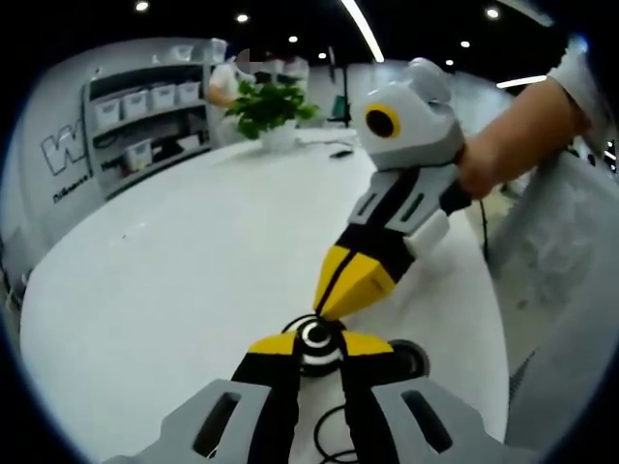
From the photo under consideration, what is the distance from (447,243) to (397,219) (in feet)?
0.544

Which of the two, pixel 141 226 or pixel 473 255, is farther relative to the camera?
pixel 141 226

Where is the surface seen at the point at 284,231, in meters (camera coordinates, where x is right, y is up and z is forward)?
(-0.041, 0.008, 0.266)

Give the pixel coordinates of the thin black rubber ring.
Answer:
[291, 324]

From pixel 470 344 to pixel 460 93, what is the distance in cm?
559.9

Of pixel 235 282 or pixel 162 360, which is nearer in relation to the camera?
pixel 162 360

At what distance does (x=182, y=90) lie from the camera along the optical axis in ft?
4.541

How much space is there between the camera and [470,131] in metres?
3.357

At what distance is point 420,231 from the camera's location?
0.345 feet

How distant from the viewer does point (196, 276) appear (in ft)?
0.650

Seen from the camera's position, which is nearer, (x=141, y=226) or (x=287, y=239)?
(x=287, y=239)

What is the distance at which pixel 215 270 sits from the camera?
0.207 metres

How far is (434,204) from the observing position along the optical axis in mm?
106

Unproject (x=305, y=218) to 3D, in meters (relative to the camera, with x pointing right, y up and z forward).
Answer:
(-0.016, 0.027, 0.292)

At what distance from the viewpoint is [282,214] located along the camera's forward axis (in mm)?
308

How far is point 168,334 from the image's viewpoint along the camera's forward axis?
0.134 meters

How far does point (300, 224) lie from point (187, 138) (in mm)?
2558
